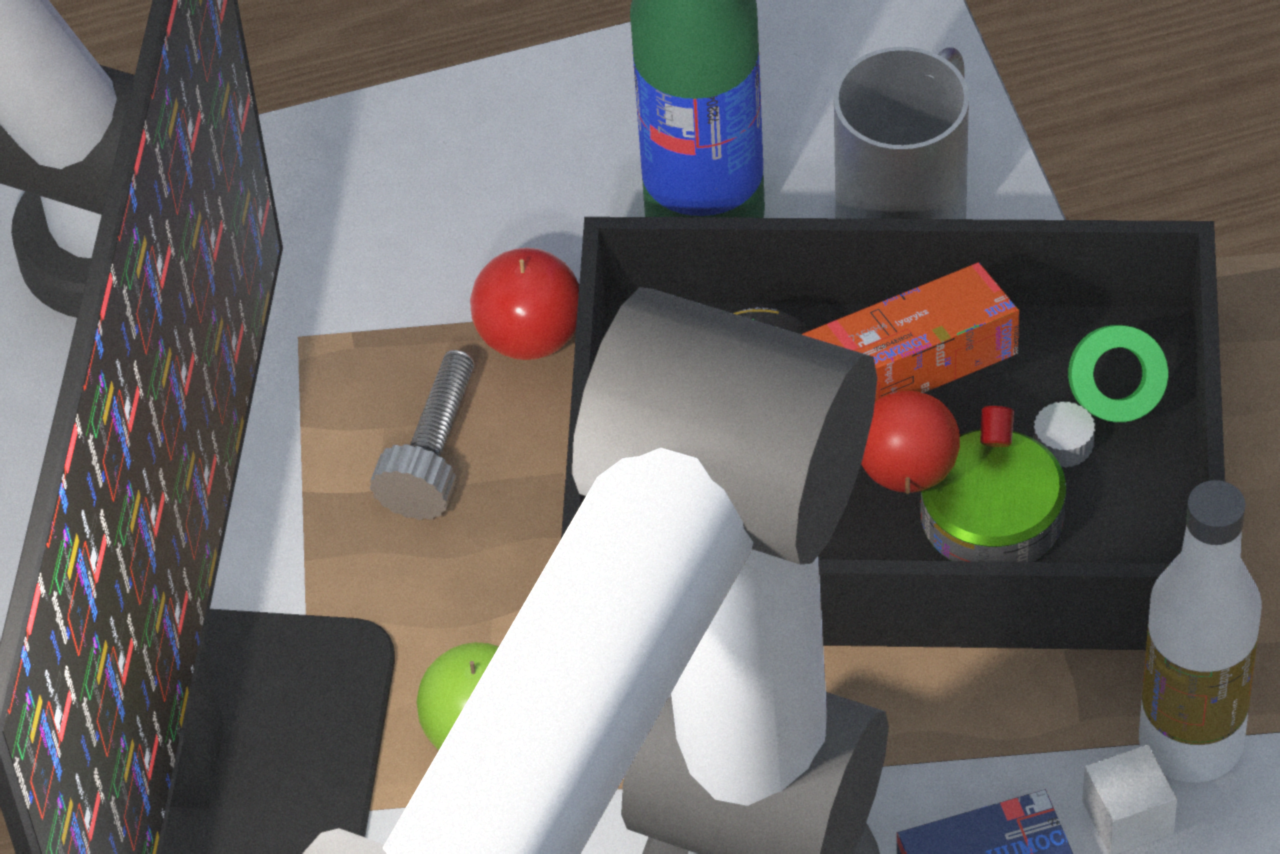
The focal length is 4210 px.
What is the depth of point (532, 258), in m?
2.55
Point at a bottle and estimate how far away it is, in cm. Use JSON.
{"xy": [1202, 644], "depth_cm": 227.2}
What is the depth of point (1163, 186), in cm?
384.7
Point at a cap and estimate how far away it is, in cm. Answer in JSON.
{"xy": [1065, 432], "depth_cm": 250.9}
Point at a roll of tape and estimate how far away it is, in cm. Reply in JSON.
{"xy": [1147, 385], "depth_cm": 250.3}
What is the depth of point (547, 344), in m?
2.55
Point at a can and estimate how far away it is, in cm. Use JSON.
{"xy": [996, 502], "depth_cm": 245.9}
